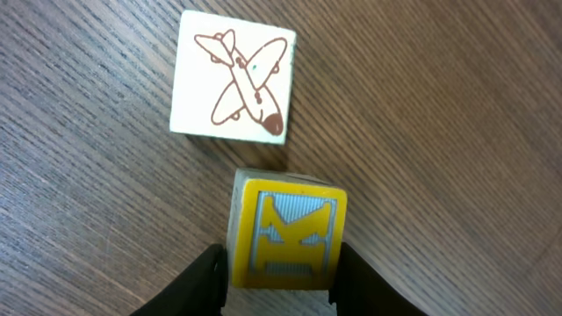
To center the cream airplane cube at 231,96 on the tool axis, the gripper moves 12 mm to the left and 55 mm up.
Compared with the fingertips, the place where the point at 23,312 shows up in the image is lower.
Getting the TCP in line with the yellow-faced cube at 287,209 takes 3 mm to the right and 26 mm up.
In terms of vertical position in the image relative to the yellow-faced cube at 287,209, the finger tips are further down.
